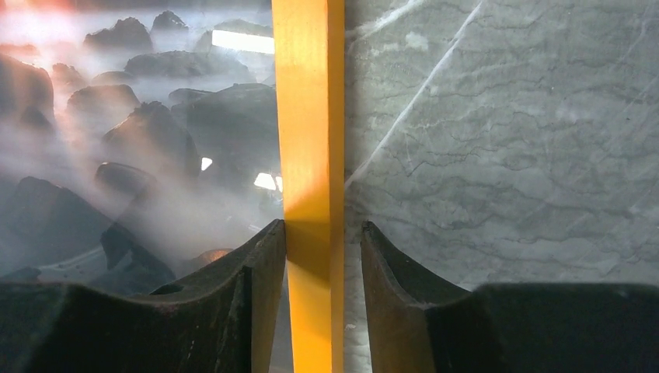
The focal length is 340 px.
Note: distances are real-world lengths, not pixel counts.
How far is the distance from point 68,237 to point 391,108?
8.04 inches

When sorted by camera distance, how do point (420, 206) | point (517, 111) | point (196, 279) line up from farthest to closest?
point (420, 206) > point (517, 111) > point (196, 279)

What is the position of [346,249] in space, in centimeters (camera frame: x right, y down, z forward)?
(0.5, 3.0, 15.9)

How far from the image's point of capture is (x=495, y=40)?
11.5 centimetres

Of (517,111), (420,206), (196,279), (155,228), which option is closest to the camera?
(196,279)

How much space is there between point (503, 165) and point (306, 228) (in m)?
0.080

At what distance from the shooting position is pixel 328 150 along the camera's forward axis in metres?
0.126

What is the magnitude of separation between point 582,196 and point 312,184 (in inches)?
3.92

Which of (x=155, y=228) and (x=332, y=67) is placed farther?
(x=155, y=228)

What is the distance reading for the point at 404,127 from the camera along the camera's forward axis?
0.439ft

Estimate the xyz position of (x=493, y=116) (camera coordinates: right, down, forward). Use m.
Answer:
(0.058, -0.025, 0.123)

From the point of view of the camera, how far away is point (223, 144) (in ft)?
0.491

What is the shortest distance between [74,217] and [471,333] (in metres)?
0.228

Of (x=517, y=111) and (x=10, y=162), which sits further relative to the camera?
(x=10, y=162)

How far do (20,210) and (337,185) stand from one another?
20.8cm

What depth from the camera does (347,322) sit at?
0.169 metres

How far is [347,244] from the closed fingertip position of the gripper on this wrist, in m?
0.017

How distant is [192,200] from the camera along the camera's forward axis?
0.164 metres

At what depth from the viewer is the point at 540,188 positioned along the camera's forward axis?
0.412 feet

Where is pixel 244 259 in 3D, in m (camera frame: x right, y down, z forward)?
(-0.026, 0.021, 0.095)

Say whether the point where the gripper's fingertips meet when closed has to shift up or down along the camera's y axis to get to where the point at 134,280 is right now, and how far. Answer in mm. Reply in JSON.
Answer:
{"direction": "down", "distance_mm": 37}

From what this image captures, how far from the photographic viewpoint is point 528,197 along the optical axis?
0.128m

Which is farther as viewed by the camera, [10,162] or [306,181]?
[10,162]

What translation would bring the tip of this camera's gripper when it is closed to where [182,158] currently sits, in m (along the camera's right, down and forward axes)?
(-0.067, -0.031, 0.009)

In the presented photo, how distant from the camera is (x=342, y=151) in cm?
13.9

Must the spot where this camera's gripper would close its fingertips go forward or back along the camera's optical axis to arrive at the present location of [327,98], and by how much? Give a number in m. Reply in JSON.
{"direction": "back", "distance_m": 0.029}

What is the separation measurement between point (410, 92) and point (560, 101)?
51mm
